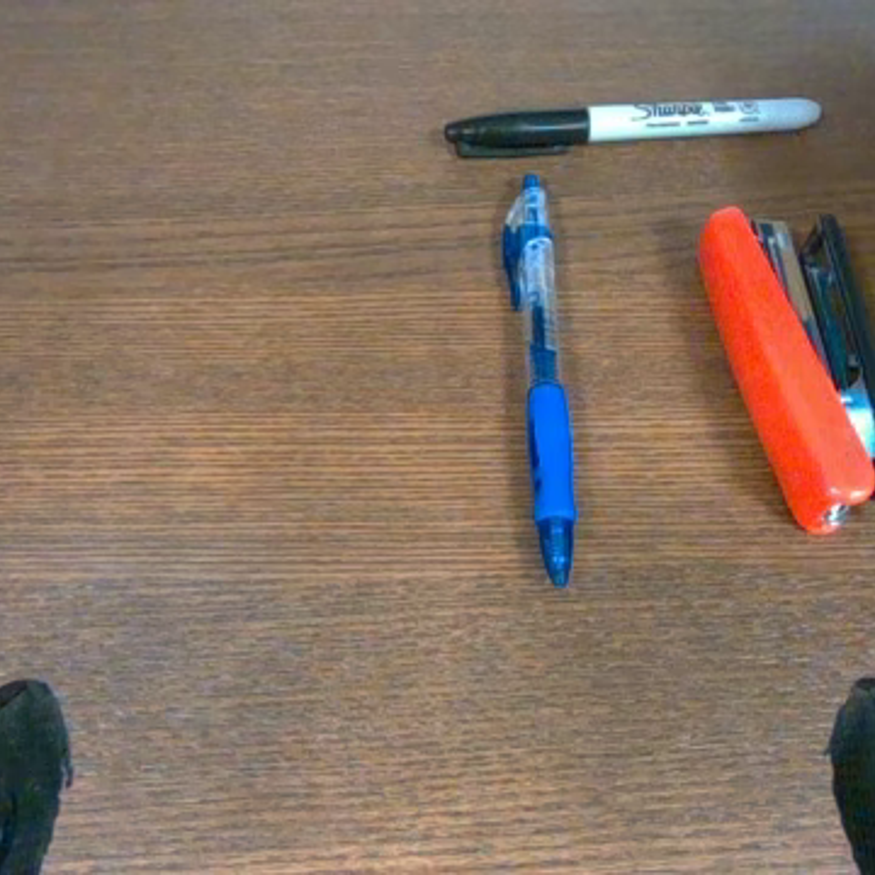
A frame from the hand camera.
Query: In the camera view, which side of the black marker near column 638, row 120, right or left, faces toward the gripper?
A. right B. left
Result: B.
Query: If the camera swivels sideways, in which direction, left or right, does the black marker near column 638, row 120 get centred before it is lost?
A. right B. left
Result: A.
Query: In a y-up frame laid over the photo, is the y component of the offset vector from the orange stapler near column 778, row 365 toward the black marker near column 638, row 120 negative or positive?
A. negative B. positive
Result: B.
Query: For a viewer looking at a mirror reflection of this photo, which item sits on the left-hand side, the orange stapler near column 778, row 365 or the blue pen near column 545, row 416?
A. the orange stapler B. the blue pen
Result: A.
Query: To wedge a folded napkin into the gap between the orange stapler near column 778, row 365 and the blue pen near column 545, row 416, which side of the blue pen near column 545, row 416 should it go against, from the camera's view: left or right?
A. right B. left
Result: A.
